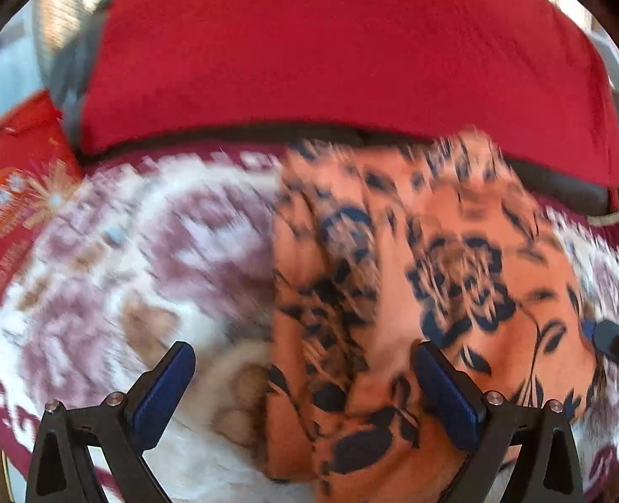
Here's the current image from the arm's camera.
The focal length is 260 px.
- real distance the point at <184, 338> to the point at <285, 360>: 7.2 cm
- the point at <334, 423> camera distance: 10.8 cm
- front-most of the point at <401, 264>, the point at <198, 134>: The point at <401, 264>
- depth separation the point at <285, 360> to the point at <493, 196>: 3.6 cm
